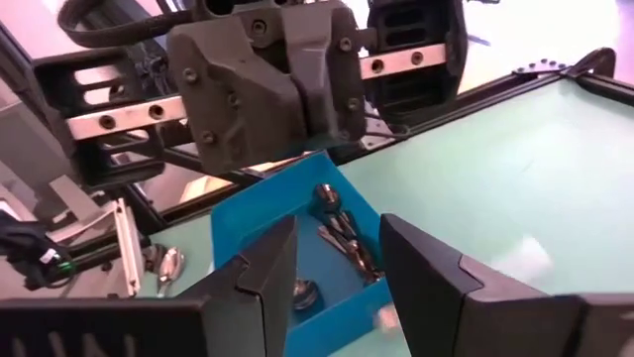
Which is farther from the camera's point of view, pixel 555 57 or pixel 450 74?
pixel 555 57

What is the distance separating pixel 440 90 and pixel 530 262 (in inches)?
8.84

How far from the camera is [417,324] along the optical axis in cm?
8.0

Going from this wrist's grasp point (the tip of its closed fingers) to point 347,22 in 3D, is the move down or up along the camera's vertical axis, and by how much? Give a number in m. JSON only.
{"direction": "up", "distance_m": 0.081}

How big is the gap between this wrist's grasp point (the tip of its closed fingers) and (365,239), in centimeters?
29.7

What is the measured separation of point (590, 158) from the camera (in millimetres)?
368

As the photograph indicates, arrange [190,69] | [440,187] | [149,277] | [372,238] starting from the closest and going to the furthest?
[190,69], [372,238], [440,187], [149,277]

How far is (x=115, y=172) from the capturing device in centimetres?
14.9

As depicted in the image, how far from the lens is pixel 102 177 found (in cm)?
14.7

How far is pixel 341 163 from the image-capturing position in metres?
0.551

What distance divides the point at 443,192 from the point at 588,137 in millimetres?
187

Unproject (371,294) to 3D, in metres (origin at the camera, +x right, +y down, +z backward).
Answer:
(0.047, 0.096, -0.273)

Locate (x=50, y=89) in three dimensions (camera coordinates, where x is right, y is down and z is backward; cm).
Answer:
(-11.2, -3.8, -13.5)

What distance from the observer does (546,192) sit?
1.162 ft

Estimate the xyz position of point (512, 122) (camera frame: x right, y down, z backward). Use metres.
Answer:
(0.290, -0.084, -0.474)

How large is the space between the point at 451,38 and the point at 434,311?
5.18 inches

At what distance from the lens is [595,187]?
335 millimetres

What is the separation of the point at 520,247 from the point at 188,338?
0.356 metres

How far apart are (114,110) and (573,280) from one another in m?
0.353

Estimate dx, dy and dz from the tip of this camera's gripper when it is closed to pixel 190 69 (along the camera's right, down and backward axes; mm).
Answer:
(-57, -59, -11)

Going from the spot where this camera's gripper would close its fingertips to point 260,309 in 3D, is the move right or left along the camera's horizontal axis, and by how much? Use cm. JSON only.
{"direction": "left", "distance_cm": 2.0}

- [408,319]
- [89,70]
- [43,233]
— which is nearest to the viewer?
[408,319]

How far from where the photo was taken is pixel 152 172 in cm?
15.1

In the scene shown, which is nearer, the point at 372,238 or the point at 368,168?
the point at 372,238

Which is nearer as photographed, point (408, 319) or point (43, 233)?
point (408, 319)

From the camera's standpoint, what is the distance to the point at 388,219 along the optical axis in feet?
0.332

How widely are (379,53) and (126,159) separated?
131mm
